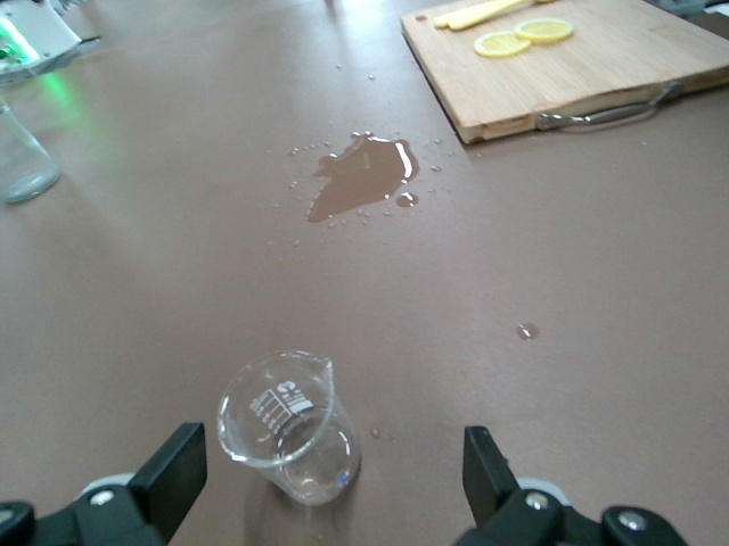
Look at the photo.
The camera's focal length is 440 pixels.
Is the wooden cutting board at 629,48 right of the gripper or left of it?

Right, no doubt.

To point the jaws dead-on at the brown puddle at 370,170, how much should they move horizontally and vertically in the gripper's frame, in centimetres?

To line the gripper up with the brown puddle at 370,170 in its own frame, it should move 1.6 cm right and 12.5 cm up.

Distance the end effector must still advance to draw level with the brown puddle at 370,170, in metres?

0.238 m from the fingertips.

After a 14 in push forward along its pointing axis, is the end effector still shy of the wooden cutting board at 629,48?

nope

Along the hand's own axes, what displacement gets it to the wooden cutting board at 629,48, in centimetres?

The gripper should go 25.6 cm right, 24.1 cm up and 26.9 cm forward.

